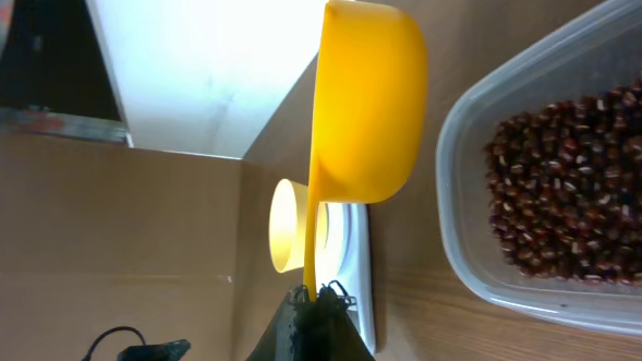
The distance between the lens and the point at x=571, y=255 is 17.0 centimeters.
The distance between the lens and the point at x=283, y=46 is 64.2 centimeters.
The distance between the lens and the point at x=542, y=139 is 18.8 centimeters.
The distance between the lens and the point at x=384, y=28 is 10.4 centimeters.
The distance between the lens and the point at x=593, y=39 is 14.6 centimeters.
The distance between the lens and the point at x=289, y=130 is 77.6 centimeters.
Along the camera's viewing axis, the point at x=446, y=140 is 21.0 centimeters out.
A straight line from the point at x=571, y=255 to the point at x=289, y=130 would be 65.2 centimeters long.
